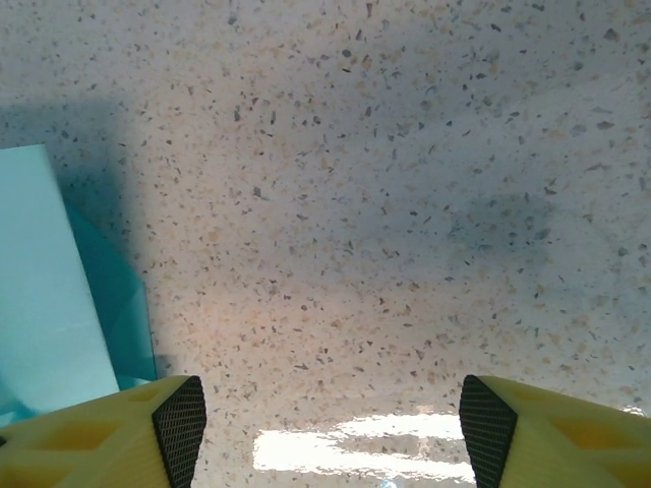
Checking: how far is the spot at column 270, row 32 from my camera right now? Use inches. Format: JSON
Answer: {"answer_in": 5.8}
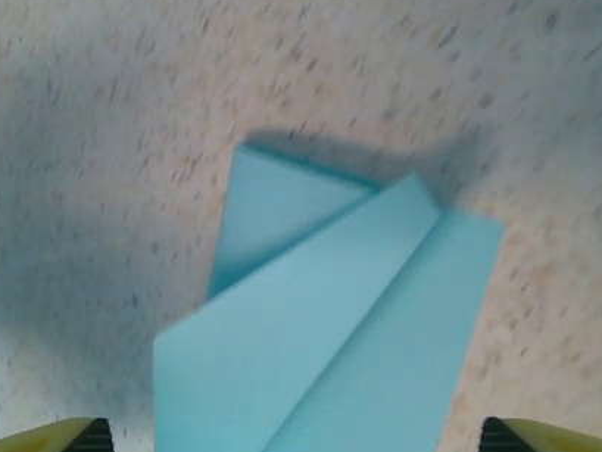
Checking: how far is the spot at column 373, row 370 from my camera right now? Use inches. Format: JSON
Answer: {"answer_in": 6.7}
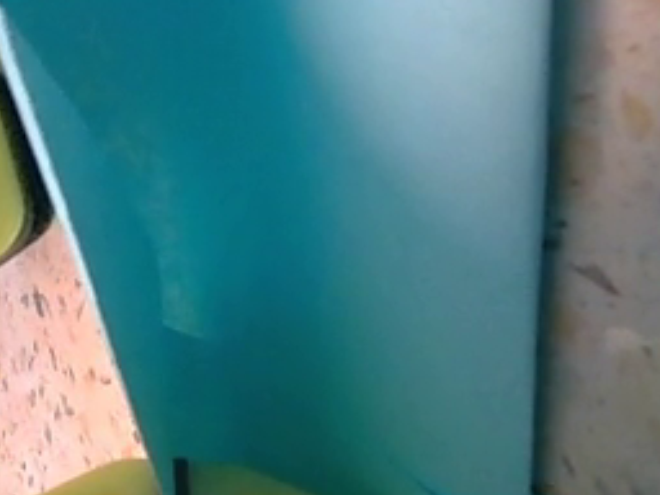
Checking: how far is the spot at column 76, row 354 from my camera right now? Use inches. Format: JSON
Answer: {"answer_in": 5.7}
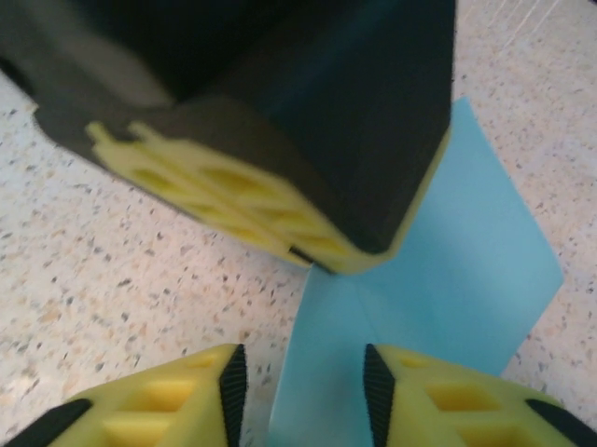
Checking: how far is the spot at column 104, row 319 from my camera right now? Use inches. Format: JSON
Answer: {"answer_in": 4.9}
